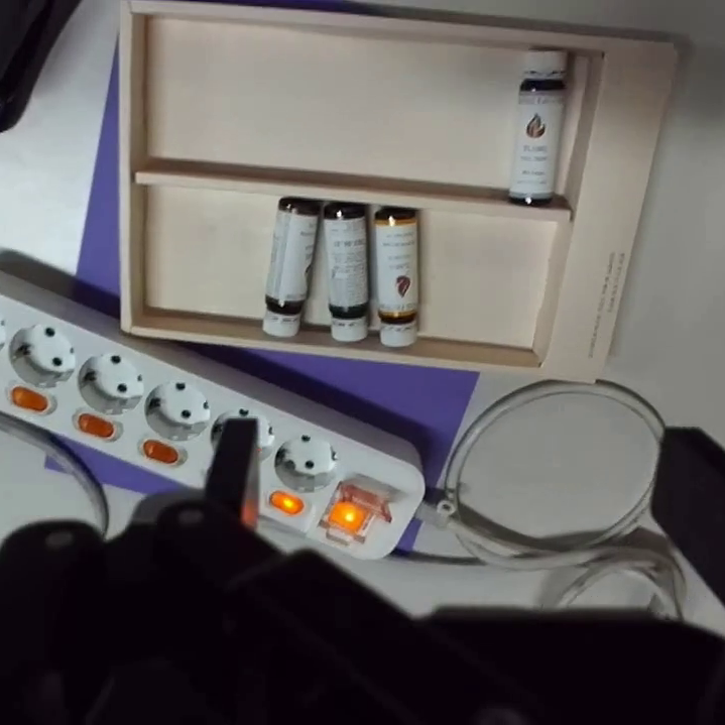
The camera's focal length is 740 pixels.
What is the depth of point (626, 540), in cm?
51.3
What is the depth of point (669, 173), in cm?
42.6
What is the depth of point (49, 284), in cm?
45.3
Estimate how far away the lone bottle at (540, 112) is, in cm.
38.9
